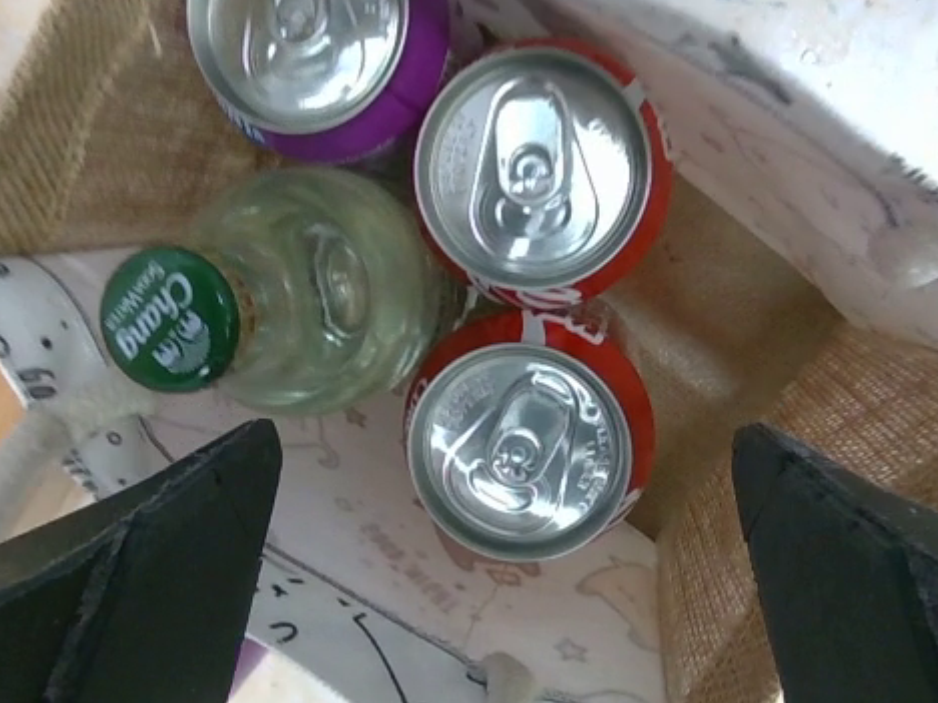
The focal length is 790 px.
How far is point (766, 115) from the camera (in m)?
0.159
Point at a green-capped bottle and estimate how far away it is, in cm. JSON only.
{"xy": [305, 297], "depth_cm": 16.8}
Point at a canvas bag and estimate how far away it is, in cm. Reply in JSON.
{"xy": [115, 141], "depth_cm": 18.8}
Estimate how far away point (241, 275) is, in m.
0.146
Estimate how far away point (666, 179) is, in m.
0.182
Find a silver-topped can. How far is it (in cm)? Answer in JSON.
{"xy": [528, 411], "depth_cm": 18.4}
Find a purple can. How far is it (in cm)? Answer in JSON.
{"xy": [319, 23], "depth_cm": 17.9}
